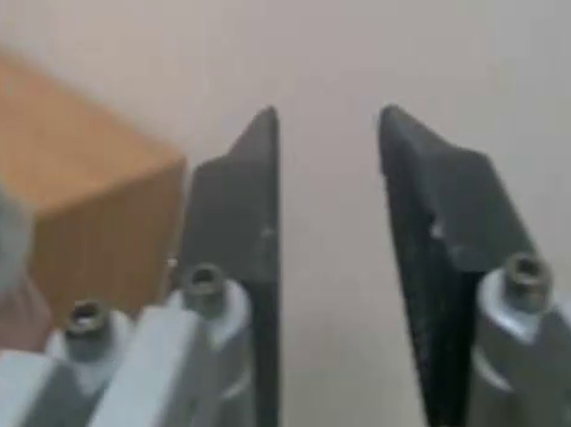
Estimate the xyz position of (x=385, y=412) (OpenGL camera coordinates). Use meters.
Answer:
(0.108, -0.161, -0.664)

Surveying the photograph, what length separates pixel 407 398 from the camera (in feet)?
2.151

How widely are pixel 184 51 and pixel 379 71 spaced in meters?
0.211

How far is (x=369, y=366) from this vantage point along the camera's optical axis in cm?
65.9

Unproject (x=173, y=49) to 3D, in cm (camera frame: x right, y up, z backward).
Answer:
(-12.3, 13.5, -64.1)

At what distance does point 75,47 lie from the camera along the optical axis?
2.172 feet

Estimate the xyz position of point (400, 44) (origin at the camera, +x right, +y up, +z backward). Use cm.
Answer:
(11.4, 12.7, -58.4)

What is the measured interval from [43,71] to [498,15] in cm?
49.1

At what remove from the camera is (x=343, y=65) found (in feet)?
1.988

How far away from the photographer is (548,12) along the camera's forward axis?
53.7cm

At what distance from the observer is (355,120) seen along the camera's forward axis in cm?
61.5

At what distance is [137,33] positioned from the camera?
64.6 cm

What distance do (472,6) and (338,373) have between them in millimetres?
323

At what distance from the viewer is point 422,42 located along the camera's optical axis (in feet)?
1.891

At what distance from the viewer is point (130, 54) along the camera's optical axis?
651mm
